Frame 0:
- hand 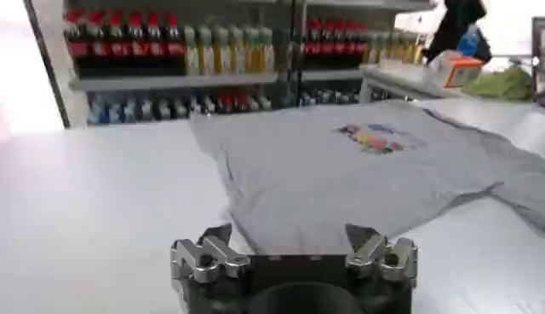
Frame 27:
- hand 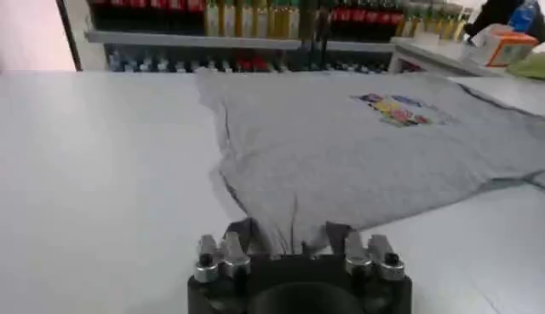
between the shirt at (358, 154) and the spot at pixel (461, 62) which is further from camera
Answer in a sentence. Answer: That would be the spot at pixel (461, 62).
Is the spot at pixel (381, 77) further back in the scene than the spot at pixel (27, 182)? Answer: yep
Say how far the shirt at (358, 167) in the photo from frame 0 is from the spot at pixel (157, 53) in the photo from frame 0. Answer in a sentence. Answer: The distance is about 106.8 centimetres.
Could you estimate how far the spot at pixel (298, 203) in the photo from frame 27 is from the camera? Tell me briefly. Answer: 26.2 centimetres, roughly.
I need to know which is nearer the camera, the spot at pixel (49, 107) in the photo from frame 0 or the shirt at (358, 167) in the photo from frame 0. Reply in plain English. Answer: Going with the shirt at (358, 167) in the photo from frame 0.
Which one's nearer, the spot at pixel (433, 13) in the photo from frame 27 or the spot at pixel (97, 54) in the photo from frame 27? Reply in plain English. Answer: Looks like the spot at pixel (97, 54) in the photo from frame 27.
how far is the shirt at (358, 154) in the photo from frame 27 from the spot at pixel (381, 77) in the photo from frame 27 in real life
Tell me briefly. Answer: Approximately 38.2 centimetres.
